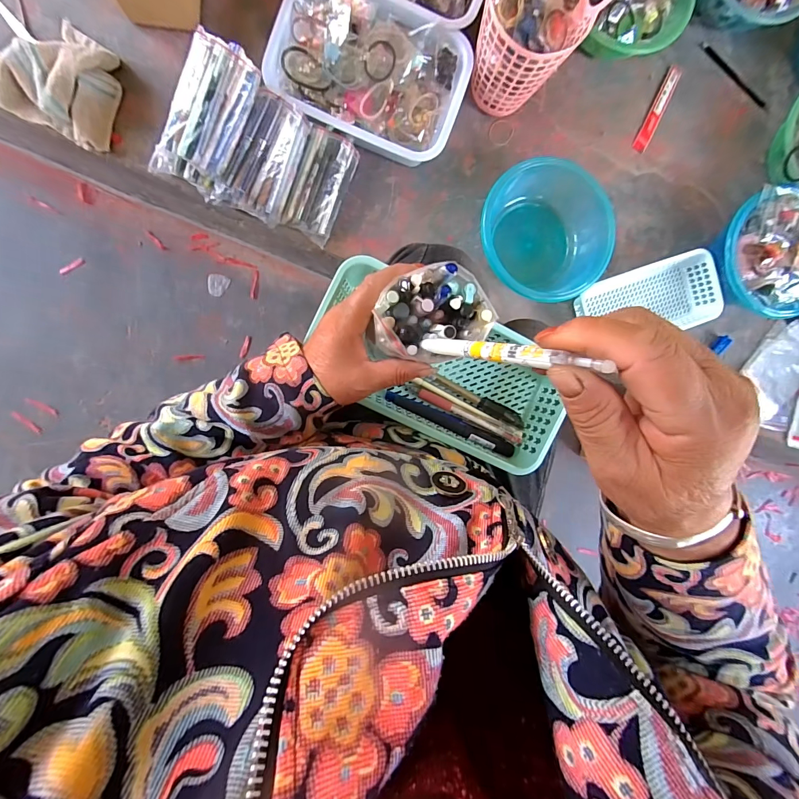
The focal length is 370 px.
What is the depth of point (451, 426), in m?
0.393
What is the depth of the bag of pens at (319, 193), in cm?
60.5
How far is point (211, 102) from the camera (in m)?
0.475
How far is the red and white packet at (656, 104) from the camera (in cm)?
69.8
